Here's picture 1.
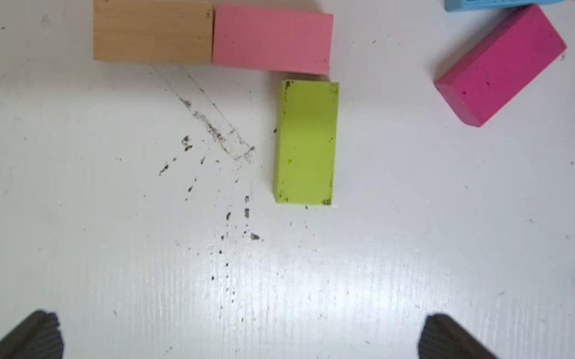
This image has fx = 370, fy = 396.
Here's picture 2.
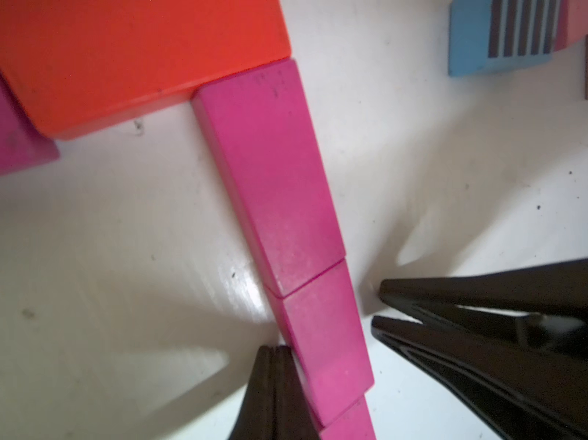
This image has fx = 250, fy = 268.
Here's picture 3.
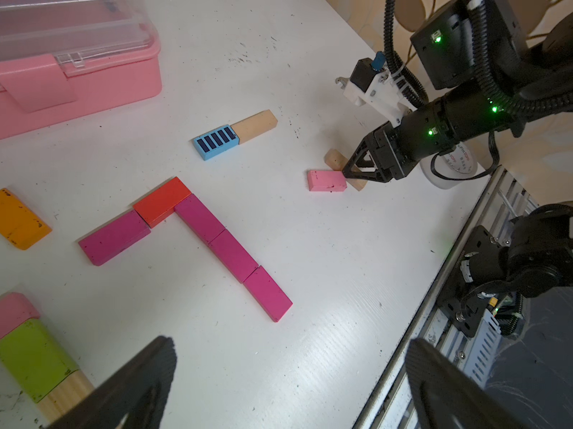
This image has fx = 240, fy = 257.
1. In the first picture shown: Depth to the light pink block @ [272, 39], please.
About 0.178 m.
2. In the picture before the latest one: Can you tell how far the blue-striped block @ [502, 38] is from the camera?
About 0.107 m.
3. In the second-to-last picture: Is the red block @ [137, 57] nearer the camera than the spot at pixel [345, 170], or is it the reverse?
The red block @ [137, 57].
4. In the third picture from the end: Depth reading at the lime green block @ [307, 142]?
About 0.191 m.
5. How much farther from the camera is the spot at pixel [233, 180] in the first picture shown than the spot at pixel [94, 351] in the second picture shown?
0.137 m.
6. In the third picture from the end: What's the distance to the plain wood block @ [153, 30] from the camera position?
About 0.168 m.
